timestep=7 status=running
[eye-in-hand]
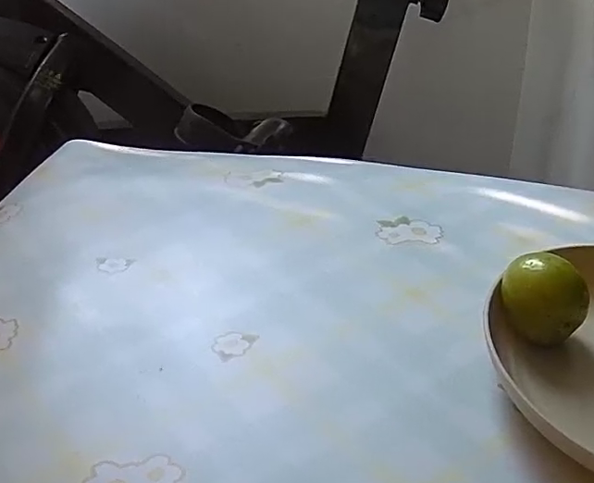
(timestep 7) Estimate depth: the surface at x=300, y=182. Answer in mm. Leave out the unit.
526
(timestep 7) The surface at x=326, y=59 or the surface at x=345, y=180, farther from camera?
surface at x=326, y=59
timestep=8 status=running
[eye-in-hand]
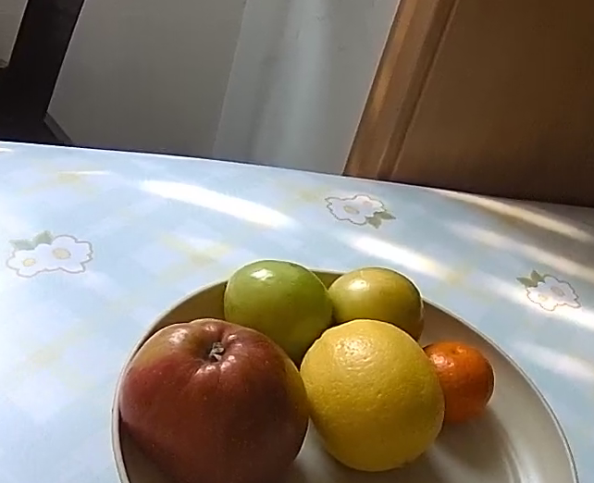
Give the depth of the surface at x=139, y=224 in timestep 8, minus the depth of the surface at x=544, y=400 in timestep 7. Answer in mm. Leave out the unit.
50
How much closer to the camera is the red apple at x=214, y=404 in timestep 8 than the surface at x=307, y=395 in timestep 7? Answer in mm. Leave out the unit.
106
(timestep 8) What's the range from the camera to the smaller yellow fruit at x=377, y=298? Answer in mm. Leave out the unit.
293
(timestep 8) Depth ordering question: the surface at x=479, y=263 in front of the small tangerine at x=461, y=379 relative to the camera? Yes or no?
No
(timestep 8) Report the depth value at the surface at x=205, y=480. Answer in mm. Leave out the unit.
224
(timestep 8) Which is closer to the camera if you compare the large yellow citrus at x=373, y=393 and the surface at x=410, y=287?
large yellow citrus at x=373, y=393
